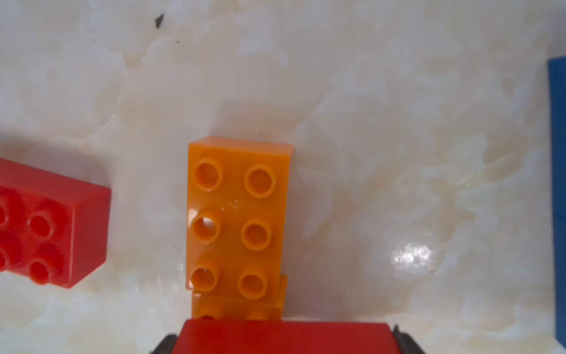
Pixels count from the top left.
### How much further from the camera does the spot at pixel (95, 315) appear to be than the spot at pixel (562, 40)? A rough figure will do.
0.04m

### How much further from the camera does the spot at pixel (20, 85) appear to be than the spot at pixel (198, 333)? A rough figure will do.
0.03m

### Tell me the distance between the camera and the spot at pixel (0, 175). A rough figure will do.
0.11m

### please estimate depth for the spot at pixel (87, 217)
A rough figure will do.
0.11m

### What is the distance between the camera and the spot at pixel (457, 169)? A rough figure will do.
0.11m

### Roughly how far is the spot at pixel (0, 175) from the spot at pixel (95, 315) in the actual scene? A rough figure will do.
0.07m

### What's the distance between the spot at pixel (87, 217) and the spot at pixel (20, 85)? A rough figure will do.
0.06m

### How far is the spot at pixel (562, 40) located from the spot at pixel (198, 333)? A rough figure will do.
0.14m

